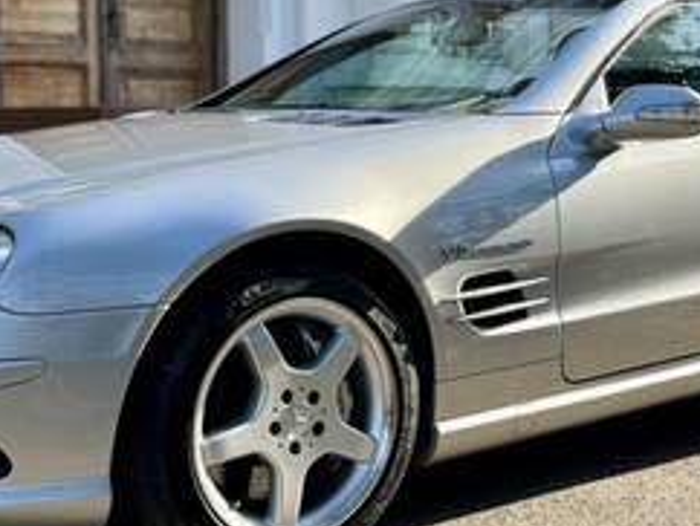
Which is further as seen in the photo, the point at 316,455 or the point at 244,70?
the point at 244,70

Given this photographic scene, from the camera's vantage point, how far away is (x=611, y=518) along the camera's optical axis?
149 inches

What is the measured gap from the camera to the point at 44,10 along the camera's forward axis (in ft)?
31.0

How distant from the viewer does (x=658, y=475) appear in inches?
163

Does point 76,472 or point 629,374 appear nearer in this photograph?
point 76,472

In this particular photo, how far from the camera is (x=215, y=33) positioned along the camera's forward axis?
34.6 ft

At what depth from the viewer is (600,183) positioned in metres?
3.82

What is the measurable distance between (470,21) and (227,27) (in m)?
6.13

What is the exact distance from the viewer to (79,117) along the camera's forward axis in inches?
353

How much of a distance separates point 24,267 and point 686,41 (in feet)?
7.19

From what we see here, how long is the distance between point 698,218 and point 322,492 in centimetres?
133

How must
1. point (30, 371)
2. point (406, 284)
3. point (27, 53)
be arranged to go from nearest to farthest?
point (30, 371) < point (406, 284) < point (27, 53)

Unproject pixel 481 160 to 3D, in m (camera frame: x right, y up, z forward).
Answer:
(0.32, 0.25, 3.64)

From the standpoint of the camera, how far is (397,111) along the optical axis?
403 cm

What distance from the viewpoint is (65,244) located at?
3.03m

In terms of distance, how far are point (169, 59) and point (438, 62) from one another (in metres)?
6.19

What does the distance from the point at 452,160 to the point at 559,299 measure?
449 millimetres

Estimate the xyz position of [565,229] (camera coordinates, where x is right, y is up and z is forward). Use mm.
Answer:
(538, 83, 3722)

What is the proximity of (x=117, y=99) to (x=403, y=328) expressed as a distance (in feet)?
22.2

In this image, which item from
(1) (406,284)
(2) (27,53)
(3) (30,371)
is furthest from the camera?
(2) (27,53)

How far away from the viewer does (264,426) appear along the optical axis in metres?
3.26

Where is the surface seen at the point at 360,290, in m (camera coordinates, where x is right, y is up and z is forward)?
(0.02, -0.06, 3.37)
